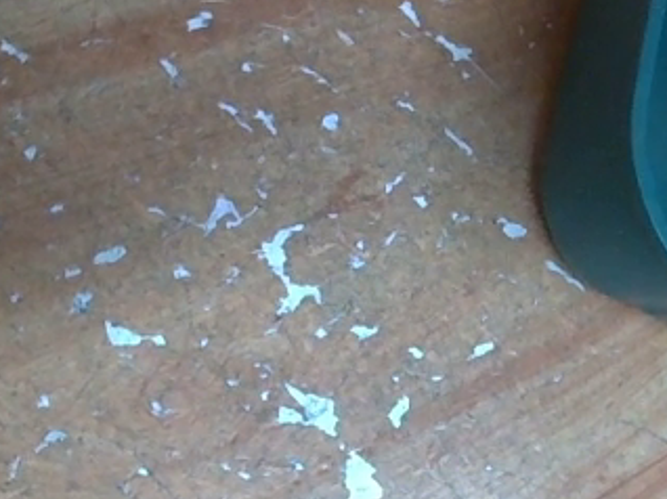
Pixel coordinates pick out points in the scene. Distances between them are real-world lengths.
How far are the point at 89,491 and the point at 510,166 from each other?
0.571 feet

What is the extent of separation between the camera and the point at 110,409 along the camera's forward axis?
0.747 ft

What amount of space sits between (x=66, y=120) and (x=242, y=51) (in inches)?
2.26

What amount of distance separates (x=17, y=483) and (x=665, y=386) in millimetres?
228

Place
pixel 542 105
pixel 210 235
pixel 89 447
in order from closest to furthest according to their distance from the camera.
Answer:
1. pixel 89 447
2. pixel 210 235
3. pixel 542 105

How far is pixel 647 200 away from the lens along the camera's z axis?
228mm

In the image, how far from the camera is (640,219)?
0.232 metres

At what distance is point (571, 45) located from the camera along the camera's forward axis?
1.014ft

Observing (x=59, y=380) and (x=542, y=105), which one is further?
(x=542, y=105)

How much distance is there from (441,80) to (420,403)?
4.37 inches

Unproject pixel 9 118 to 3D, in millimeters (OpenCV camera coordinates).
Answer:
(-87, -35, 230)

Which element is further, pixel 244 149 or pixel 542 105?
pixel 542 105

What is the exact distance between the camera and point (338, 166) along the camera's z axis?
0.870 feet

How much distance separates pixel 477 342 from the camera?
0.901 feet

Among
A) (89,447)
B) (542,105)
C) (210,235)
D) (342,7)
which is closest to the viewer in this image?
(89,447)

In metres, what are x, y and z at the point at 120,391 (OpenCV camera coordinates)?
(-0.058, 0.039, 0.229)

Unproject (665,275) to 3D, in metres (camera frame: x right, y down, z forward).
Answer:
(0.101, 0.008, 0.240)

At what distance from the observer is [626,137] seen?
23.3cm

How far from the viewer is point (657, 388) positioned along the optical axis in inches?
11.88

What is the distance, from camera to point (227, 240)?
248 millimetres

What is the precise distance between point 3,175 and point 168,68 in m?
0.056

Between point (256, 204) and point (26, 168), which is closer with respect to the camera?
point (26, 168)

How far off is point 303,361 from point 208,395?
30mm
